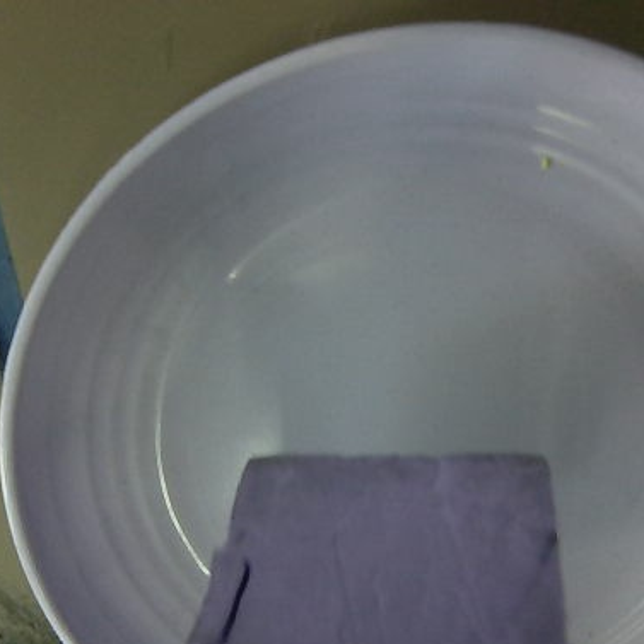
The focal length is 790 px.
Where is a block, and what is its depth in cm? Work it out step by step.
Location: (386, 634)
Edges: (190, 637), (564, 637)
Size in the image = 564 - 190 = 374 px
Actual size ≈ 6.2 cm
Distance = focal length · actual size / size in the image = 790 · 6.2 / 374 = 13.1 cm
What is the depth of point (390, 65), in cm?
15.3
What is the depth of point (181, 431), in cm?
19.9
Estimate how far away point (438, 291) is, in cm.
18.7
